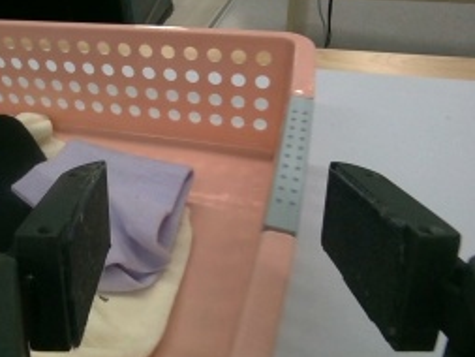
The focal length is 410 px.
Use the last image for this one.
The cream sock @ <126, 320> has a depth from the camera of seven inches.
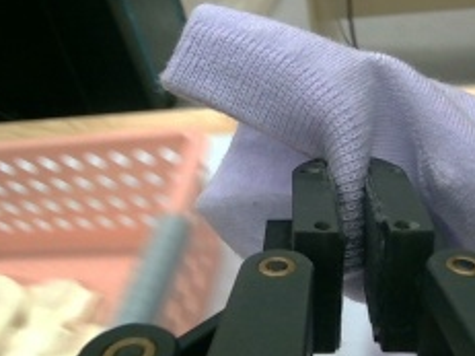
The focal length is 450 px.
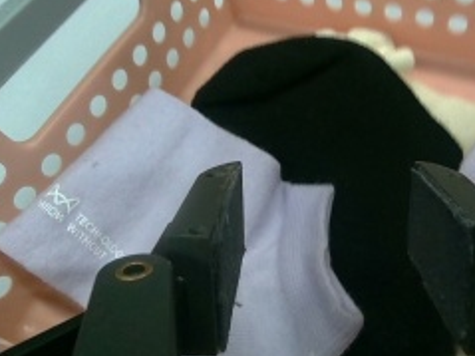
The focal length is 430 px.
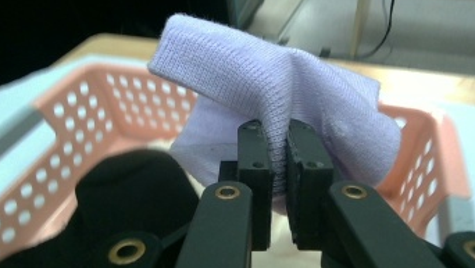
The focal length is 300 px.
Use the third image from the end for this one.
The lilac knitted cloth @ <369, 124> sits four inches from the camera.
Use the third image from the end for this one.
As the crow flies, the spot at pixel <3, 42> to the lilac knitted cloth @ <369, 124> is fifty-eight inches.
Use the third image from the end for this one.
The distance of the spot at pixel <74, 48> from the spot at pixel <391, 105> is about fifty-nine inches.
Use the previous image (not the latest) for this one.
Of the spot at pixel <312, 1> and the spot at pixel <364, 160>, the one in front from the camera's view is the spot at pixel <364, 160>.
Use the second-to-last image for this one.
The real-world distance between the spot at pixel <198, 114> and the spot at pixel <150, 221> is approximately two inches.
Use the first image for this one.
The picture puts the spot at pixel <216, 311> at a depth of eight inches.
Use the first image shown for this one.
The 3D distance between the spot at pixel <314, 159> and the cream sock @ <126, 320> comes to six inches.
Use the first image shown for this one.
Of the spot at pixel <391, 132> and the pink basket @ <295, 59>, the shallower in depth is the pink basket @ <295, 59>.
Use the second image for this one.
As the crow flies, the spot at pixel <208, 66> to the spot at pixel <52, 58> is fifty-eight inches.
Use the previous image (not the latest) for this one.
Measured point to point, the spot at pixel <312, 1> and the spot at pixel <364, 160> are four inches apart.
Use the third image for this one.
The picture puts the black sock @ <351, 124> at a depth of six inches.
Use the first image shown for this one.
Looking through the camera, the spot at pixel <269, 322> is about four inches away.
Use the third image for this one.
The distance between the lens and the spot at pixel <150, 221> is six inches.
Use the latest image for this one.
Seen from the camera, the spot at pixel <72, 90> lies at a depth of ten inches.
